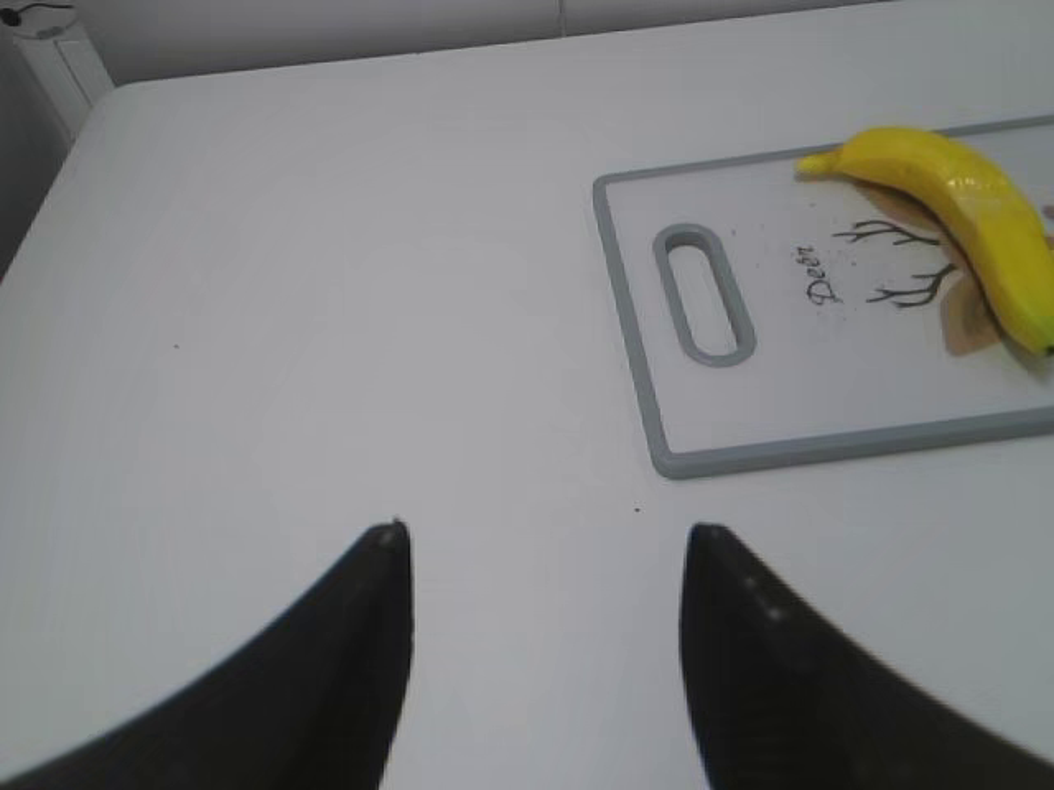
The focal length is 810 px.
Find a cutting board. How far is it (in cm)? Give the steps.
Pixel: (807, 321)
Endpoints: (623, 331), (974, 283)
Span in pixels = √((974 - 623)² + (331 - 283)²) = 354 px
Real span ≈ 19.0 cm
Distance from the camera = focal length × real span / span in pixels = 810 × 19.0 / 354 = 43.5 cm
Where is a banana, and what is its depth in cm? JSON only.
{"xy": [964, 188], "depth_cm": 44.5}
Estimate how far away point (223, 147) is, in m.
0.60
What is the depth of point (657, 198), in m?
0.51
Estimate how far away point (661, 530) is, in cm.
37.2
